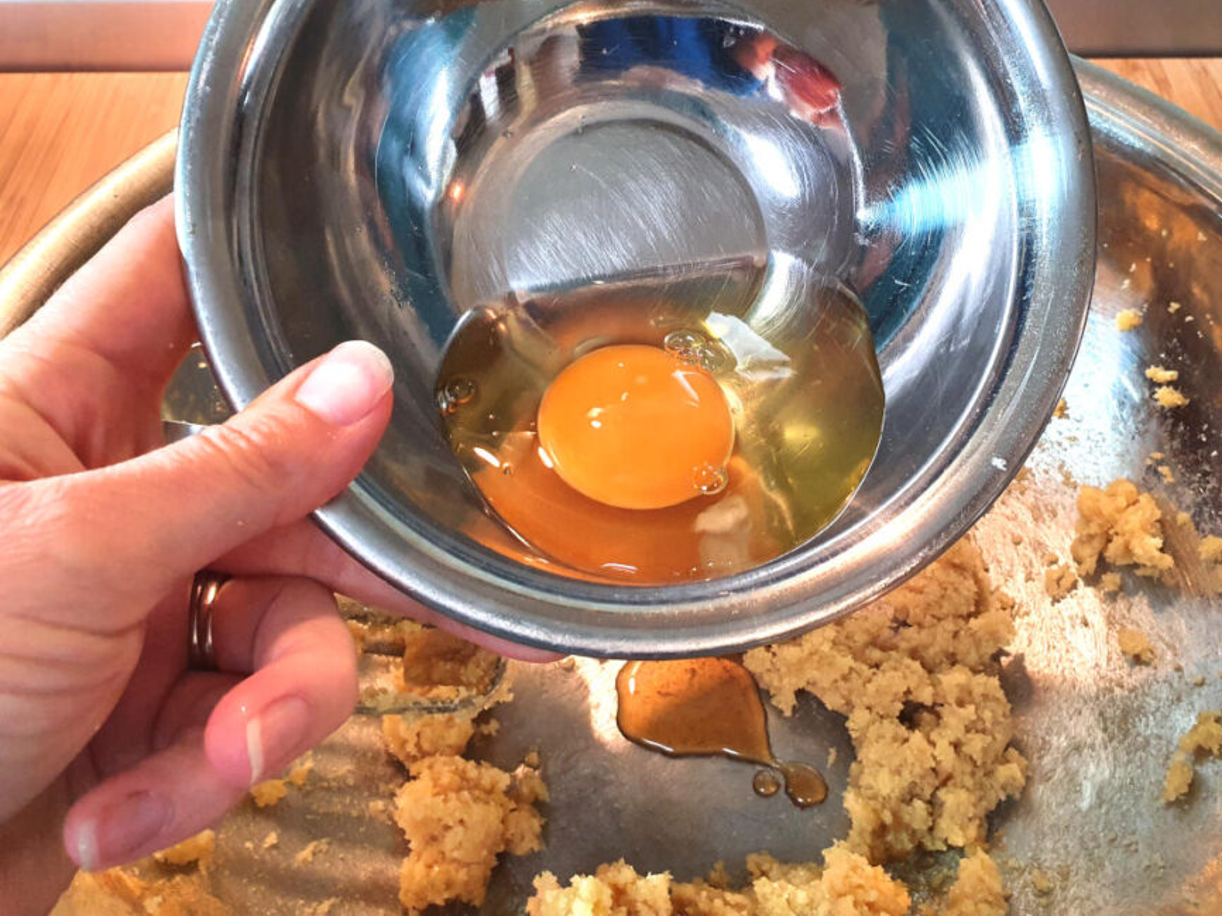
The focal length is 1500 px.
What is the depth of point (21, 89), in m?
0.36
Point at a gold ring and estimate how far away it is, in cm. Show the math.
Position in the image: (202, 620)
Opposite edges: (198, 671), (206, 569)
Size in the image = sqrt((206 - 198)^2 + (671 - 569)^2) = 102 px
True size ≈ 1.8 cm
Distance = focal length * true size / size in the image = 1500 * 1.8 / 102 = 26.5 cm
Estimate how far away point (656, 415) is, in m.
0.28
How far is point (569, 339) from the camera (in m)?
0.29
